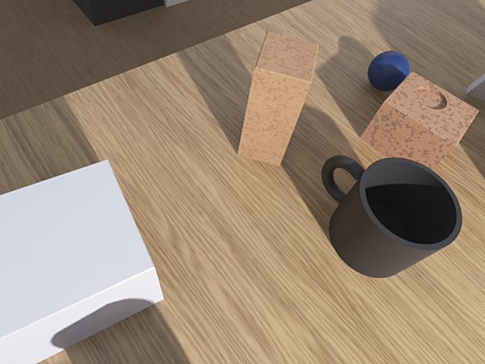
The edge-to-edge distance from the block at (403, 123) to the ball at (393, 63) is 1.4cm.
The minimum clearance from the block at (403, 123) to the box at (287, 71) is 7.6cm.
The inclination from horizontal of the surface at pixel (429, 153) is 90°.
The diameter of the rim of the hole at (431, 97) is 3.0cm.
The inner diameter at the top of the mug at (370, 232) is 6.5cm.
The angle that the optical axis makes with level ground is 57°.
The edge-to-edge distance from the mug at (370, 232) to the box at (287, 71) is 3.4cm.
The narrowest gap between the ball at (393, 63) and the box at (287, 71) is 11.9cm.
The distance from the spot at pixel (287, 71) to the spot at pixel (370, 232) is 12.3cm.
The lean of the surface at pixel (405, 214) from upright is 1°.
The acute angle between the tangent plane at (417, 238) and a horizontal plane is 89°.
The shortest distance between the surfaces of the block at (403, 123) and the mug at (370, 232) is 5.3cm.
